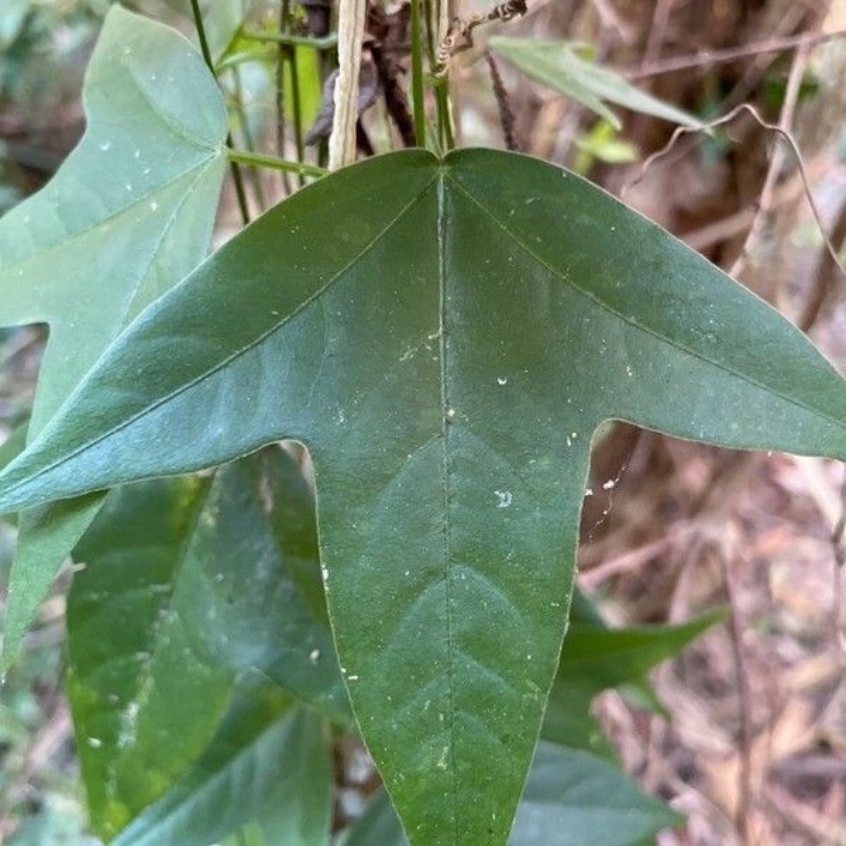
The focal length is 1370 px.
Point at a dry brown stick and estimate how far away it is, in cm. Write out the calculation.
Pixel: (774, 164)
Opposite edges: (738, 274), (805, 51)
Span in pixels = √((805 - 738)² + (274 - 51)²) = 233 px
Actual span ≈ 4.2 cm
Distance = focal length · actual span / span in pixels = 1370 · 4.2 / 233 = 24.7 cm
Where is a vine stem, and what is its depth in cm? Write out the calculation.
Pixel: (274, 162)
Opposite edges: (226, 154), (327, 172)
Span in pixels = √((327 - 226)² + (172 - 154)²) = 103 px
Actual span ≈ 1.4 cm
Distance = focal length · actual span / span in pixels = 1370 · 1.4 / 103 = 18.6 cm
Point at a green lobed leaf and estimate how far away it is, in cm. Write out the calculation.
Pixel: (186, 623)
Opposite edges: (93, 824), (274, 449)
Span in pixels = √((274 - 93)² + (824 - 449)²) = 416 px
Actual span ≈ 6.6 cm
Distance = focal length · actual span / span in pixels = 1370 · 6.6 / 416 = 21.7 cm
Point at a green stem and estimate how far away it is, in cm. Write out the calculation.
Pixel: (247, 137)
Opposite edges: (234, 68), (262, 209)
Span in pixels = √((262 - 234)² + (209 - 68)²) = 144 px
Actual span ≈ 2.5 cm
Distance = focal length · actual span / span in pixels = 1370 · 2.5 / 144 = 23.8 cm
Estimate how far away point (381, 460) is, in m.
0.176
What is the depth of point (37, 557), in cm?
17.6
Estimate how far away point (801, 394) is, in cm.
17.2
